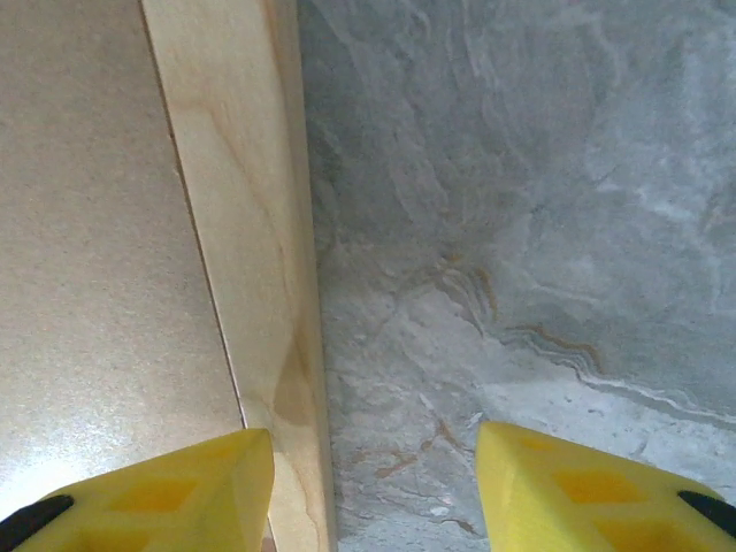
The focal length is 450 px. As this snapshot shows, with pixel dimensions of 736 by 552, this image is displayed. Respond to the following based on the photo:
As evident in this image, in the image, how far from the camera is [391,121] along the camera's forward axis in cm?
7.1

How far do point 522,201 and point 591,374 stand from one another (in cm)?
4.8

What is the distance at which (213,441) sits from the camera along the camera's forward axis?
84mm

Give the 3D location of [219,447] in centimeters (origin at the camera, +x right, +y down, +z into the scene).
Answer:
(-2.7, 3.1, 8.1)

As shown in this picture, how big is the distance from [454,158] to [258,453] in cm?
6.5

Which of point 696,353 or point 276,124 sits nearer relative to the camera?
point 276,124

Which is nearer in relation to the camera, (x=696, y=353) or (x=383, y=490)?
(x=696, y=353)

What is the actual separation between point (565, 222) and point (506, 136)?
0.020 meters

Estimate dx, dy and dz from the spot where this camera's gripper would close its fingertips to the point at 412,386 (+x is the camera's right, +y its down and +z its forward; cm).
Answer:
(0.9, -1.0, 1.2)

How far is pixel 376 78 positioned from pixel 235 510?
0.235 feet

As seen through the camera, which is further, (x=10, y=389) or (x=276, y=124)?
(x=10, y=389)

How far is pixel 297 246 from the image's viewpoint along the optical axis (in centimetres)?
7.5

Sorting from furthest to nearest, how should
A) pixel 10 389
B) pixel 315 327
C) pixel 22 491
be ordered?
pixel 22 491, pixel 10 389, pixel 315 327

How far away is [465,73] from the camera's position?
2.62 inches

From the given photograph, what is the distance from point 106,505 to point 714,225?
4.25 inches

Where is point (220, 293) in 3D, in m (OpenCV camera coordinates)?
(-0.027, 0.003, 0.082)

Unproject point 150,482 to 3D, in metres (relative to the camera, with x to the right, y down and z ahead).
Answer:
(-0.035, 0.033, 0.071)

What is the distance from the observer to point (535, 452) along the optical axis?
0.253 ft

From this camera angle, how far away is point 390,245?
8.4cm

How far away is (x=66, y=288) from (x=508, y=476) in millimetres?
94

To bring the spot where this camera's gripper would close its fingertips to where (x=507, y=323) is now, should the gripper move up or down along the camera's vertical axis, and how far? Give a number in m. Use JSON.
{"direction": "up", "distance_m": 0.026}

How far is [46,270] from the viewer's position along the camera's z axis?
0.298 ft

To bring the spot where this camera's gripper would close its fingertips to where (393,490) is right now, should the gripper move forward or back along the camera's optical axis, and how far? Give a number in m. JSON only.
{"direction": "forward", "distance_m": 0.038}

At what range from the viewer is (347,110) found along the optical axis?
0.070m

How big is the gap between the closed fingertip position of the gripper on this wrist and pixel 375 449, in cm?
2.9

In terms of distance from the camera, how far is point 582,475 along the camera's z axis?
0.071 m

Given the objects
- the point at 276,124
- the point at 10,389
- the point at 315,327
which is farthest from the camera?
the point at 10,389
